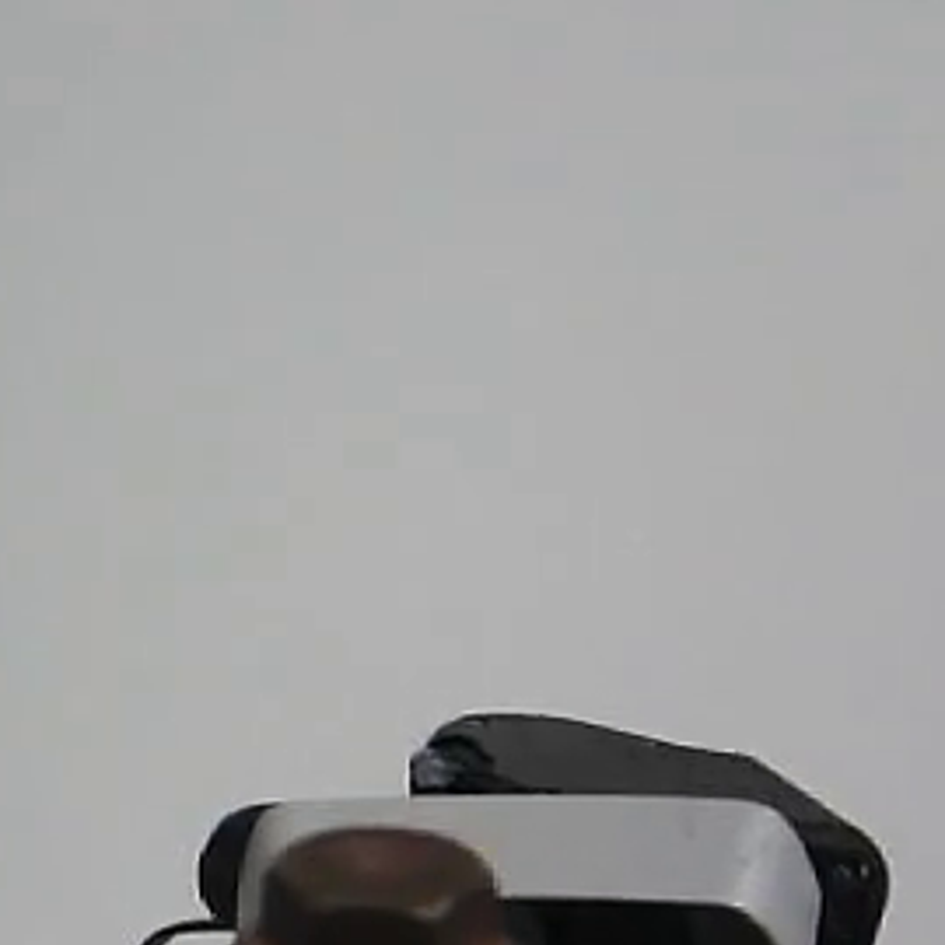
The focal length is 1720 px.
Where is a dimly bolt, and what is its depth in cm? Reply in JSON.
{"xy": [369, 904], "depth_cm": 10.3}
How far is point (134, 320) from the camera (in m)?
0.682
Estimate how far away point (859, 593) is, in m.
0.631
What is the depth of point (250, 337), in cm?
67.2
